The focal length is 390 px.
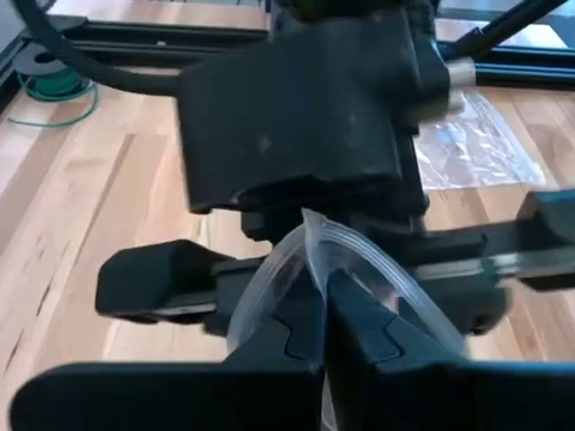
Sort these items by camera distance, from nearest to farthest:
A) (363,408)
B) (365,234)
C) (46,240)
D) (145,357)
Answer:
(363,408)
(365,234)
(145,357)
(46,240)

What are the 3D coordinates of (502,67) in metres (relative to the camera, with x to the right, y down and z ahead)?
(0.273, -0.188, 0.491)

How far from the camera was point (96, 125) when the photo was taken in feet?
1.340

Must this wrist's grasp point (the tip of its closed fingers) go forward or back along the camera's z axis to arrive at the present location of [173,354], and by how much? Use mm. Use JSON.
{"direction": "forward", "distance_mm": 154}

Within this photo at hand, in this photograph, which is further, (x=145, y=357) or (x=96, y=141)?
(x=96, y=141)

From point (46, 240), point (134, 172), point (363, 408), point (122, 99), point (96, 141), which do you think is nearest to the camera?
point (363, 408)

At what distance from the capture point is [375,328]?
6.9 cm

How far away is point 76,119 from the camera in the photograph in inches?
16.27

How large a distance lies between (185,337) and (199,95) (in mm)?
213

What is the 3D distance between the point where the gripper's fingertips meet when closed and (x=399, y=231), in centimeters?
3.3

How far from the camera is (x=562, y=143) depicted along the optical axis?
431 millimetres

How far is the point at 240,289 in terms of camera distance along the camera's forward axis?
0.427ft

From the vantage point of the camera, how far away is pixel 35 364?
254 millimetres

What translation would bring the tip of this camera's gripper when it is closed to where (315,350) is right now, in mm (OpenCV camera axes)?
(-5, 1, -48)

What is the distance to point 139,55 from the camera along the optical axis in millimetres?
475

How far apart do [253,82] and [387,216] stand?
59 millimetres

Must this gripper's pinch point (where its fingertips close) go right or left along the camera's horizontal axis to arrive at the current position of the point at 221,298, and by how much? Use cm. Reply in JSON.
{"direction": "left", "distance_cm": 3.3}

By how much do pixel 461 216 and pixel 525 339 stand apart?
0.384ft

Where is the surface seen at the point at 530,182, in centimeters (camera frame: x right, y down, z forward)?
(24.3, -3.3, 38.6)

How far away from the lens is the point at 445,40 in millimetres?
532

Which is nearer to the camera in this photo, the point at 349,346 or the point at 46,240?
the point at 349,346

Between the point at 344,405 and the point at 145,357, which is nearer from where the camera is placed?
the point at 344,405

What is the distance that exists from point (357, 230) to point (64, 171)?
0.343m

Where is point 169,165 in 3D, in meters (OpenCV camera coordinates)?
(-0.115, -0.048, 0.377)

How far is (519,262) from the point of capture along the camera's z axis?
0.114 metres

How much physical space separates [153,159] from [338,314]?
34.2cm

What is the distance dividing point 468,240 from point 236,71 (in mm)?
84
